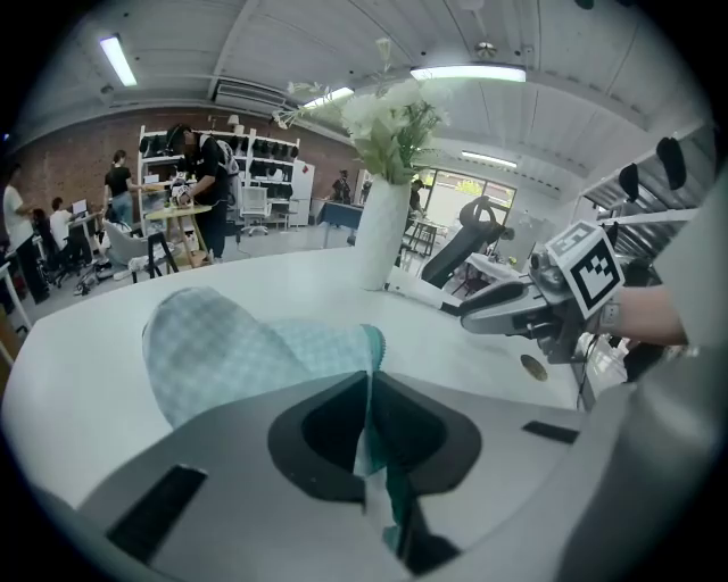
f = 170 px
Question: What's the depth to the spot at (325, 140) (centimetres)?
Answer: 343.3cm.

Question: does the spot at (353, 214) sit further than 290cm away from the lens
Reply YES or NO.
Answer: NO.

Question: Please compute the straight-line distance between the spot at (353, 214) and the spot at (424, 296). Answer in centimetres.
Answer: 176.3cm.

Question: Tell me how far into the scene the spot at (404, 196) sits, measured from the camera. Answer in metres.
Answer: 0.232m.

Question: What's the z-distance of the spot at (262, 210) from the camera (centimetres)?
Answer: 266.1cm.

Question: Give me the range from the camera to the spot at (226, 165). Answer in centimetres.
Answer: 115.8cm.

